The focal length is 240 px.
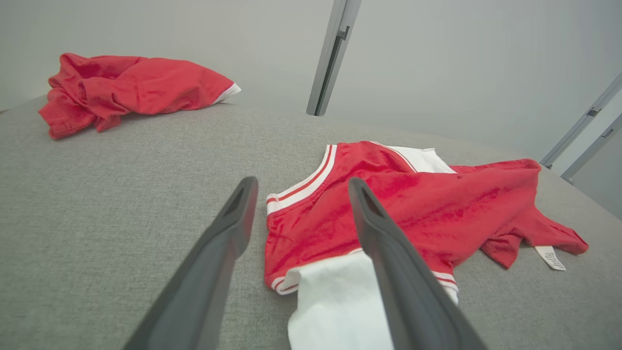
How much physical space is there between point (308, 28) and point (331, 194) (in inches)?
21.95

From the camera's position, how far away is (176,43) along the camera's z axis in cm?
60.4

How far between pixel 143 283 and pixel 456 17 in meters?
0.864

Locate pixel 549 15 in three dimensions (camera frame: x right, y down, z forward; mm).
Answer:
(703, -450, 652)

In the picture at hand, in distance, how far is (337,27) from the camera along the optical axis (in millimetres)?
632

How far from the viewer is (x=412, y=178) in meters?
0.268

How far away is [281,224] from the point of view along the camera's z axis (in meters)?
0.202

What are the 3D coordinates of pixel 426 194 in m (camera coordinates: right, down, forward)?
(0.119, 0.027, 0.241)

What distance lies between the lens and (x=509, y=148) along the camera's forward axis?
953mm

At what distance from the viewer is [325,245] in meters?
0.200

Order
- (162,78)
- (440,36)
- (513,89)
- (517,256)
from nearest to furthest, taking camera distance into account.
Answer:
(517,256) → (162,78) → (440,36) → (513,89)

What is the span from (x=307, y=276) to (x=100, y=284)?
14.2 centimetres

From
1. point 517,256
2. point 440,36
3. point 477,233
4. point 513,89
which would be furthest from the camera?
point 513,89

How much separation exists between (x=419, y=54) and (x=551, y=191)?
48.0 cm

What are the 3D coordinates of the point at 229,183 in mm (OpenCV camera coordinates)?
(-85, 16, 250)

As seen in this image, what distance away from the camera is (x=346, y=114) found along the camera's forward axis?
0.790 metres

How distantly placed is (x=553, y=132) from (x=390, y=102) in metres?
0.740

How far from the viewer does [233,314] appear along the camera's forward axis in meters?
0.161

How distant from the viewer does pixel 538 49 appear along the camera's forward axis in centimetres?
71.2

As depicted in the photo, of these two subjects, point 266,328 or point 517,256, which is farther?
point 517,256

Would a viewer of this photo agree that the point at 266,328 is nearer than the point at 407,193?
Yes

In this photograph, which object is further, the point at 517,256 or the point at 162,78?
the point at 162,78

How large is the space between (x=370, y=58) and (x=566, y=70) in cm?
70.5
